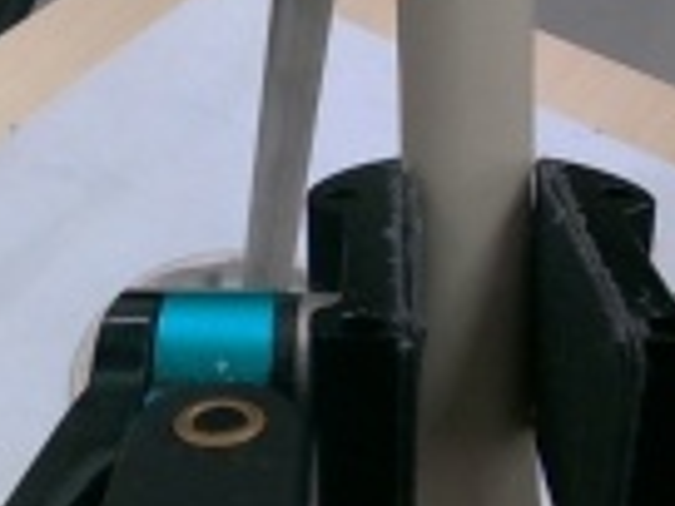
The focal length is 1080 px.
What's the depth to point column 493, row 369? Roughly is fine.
9 centimetres.
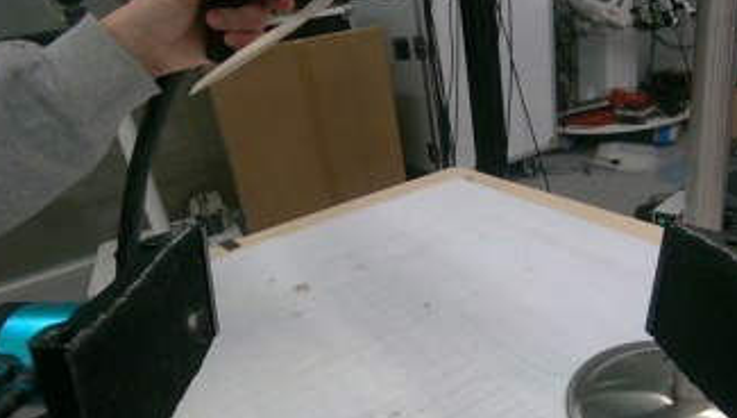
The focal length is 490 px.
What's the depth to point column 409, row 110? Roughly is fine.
259 centimetres.
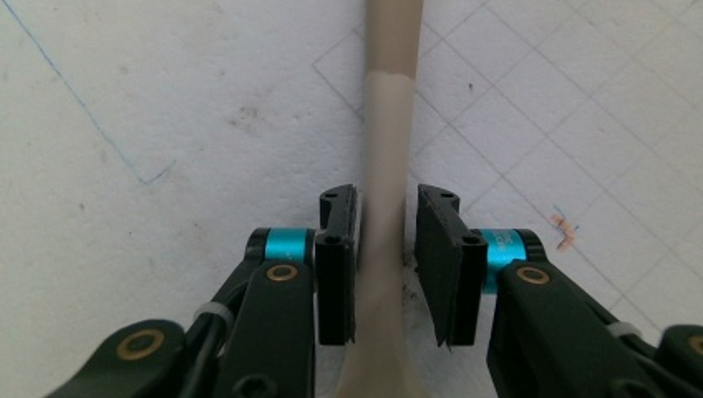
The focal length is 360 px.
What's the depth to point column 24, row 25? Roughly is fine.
14 centimetres.
